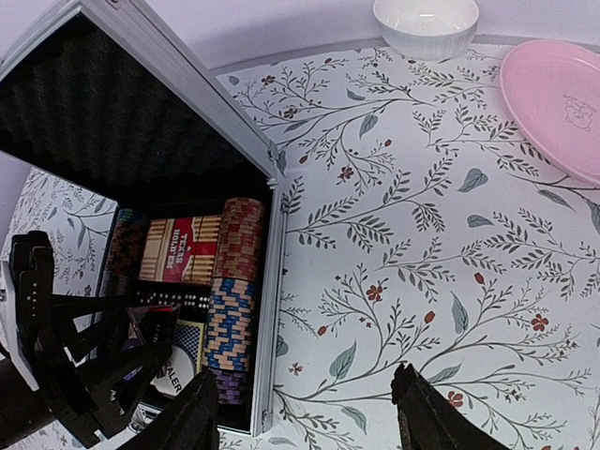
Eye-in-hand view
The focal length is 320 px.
**From the gripper, is the white bowl at 424,22 toward the right or left edge of the image?**
right

**Considering only straight-line distance, is the pink plate at 553,104 more than 60 cm from the gripper's fingertips? (Y/N)**
N

**With the white bowl at 424,22 as the fixed target, is the pink plate at 553,104 moved down or up in the image?**
up

